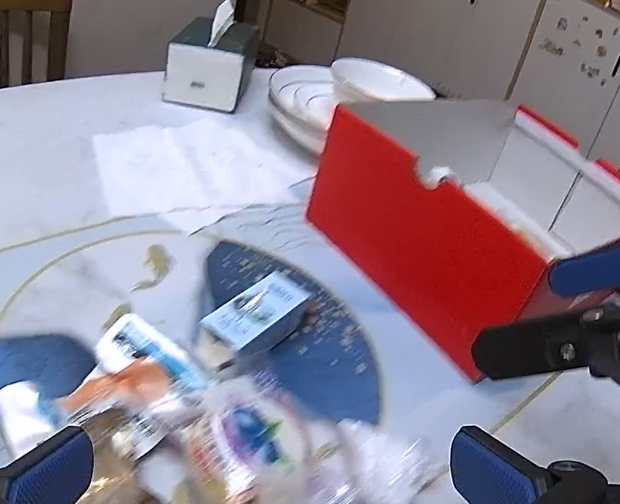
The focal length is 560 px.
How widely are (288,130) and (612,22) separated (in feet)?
5.779

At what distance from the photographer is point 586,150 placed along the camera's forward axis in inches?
74.93

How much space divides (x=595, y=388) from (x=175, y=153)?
0.422 meters

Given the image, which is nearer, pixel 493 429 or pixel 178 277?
pixel 493 429

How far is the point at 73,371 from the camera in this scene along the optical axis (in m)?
0.295

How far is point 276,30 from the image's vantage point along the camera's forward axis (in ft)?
10.209

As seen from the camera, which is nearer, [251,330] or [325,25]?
[251,330]

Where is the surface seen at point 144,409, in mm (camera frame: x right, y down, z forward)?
(-87, 83, 277)

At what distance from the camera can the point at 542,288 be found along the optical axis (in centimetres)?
32.3

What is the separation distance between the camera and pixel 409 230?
0.388 meters

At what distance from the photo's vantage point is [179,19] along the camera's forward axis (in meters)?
1.324

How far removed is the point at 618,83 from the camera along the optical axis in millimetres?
1744

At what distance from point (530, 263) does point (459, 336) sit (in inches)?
3.20

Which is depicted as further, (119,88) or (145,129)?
(119,88)

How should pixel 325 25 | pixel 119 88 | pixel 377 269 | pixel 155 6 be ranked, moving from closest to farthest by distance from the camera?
pixel 377 269, pixel 119 88, pixel 155 6, pixel 325 25

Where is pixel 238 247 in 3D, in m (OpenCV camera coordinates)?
(-0.055, -0.004, 0.426)

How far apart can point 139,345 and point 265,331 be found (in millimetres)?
73

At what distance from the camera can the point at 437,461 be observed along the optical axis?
12.15 inches

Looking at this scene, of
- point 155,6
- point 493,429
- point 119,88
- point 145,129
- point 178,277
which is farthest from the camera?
point 155,6

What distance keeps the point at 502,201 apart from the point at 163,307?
0.418 m

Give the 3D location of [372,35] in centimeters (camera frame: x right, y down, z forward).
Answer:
(31.3, -105.3, 255.9)

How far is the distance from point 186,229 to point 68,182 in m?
0.119

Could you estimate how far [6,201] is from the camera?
402 mm
